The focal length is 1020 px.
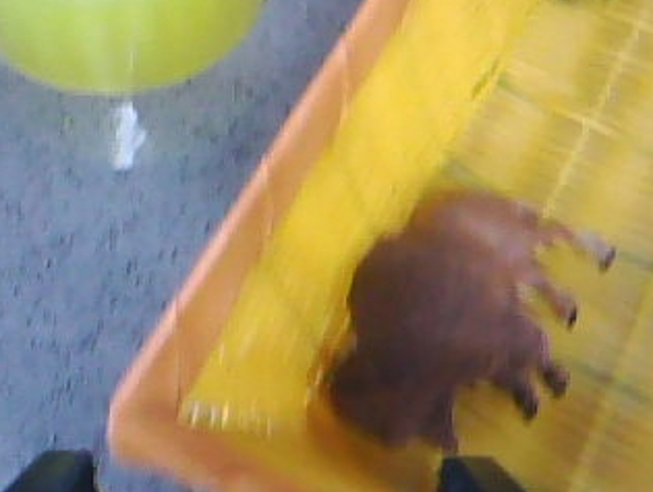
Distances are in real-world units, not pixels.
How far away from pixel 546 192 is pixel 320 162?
0.100 m

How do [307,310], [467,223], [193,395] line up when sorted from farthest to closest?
[467,223] → [307,310] → [193,395]

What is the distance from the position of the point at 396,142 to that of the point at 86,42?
0.108 meters

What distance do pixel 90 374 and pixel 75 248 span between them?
4.4 centimetres

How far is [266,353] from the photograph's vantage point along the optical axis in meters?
0.247

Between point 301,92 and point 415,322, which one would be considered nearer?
point 415,322

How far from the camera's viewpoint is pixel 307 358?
0.267 meters

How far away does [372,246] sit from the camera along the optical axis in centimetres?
28.6

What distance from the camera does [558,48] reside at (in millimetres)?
354

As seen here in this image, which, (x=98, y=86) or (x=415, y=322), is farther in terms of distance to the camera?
(x=98, y=86)

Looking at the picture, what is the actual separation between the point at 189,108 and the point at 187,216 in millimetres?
42

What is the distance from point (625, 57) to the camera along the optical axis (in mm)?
355

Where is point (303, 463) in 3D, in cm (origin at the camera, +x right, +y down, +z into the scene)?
(-0.5, 4.9, 23.0)

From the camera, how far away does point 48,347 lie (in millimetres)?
301

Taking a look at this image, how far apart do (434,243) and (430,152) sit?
0.046 m

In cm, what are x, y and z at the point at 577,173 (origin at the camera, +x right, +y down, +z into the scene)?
(7.9, -2.3, 33.1)

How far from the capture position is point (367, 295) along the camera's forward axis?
0.886ft

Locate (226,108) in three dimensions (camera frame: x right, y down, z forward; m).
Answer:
(-0.034, -0.047, 0.348)

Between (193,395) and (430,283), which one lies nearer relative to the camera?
(193,395)

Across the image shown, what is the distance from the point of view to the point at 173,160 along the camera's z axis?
0.337 m

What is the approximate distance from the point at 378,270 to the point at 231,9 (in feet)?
0.396

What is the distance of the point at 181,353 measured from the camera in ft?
0.713

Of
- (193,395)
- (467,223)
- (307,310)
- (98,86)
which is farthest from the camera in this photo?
(98,86)
